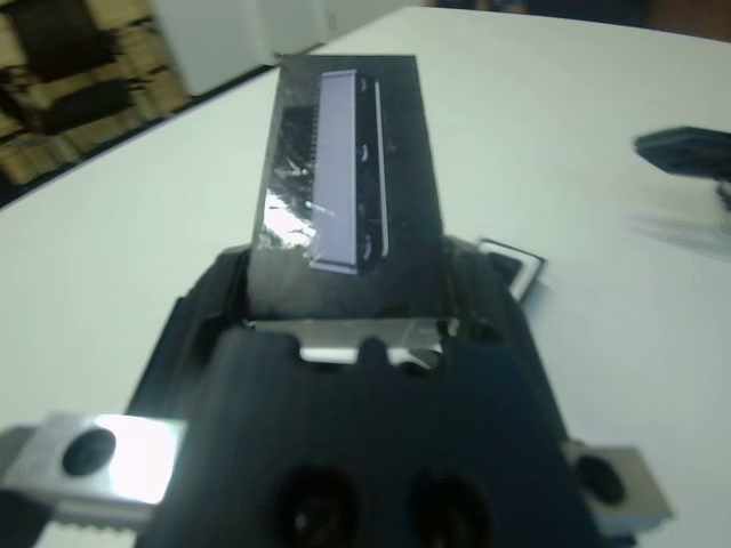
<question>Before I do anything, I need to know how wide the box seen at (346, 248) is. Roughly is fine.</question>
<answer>5 cm</answer>
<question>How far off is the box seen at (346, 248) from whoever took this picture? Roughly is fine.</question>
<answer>9 cm</answer>
